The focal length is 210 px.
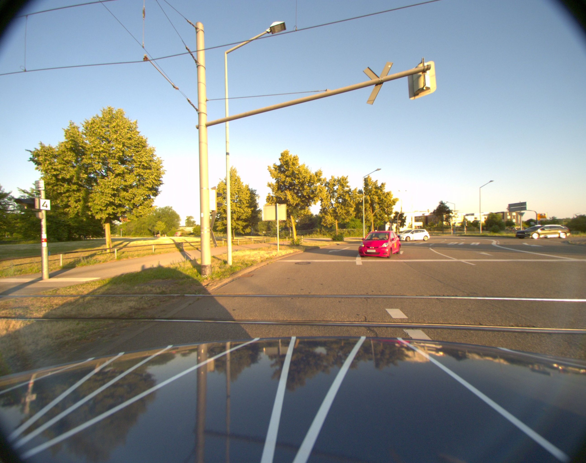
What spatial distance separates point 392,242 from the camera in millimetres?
11346

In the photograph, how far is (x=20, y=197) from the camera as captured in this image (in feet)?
87.5

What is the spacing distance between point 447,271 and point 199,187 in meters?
9.44

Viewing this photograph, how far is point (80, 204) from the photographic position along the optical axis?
13.8 m

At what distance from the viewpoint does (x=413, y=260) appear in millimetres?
10379

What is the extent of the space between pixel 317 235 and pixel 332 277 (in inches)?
1361

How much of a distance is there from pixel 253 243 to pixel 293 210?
7481mm

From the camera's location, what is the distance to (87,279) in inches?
317

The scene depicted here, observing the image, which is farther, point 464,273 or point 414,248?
point 414,248

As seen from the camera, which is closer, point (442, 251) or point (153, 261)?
point (153, 261)

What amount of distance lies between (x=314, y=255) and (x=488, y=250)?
1106cm

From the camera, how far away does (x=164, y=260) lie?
485 inches

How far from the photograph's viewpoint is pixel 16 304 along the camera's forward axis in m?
5.38

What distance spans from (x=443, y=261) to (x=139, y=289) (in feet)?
40.3

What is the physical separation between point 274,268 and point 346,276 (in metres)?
3.55

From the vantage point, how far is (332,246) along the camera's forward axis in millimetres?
20562

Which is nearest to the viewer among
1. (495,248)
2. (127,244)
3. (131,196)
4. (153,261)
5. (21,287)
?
(21,287)

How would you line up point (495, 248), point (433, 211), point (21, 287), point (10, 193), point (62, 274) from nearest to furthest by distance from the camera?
point (21, 287)
point (62, 274)
point (495, 248)
point (10, 193)
point (433, 211)

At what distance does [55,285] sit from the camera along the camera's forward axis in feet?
23.5

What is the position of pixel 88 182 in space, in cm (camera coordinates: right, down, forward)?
(-1299, -323, 1303)

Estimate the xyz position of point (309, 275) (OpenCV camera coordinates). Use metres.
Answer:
(0.57, 1.59, 7.76)

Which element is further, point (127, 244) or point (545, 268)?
point (127, 244)

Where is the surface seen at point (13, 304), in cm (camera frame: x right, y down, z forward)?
(-734, 184, 538)
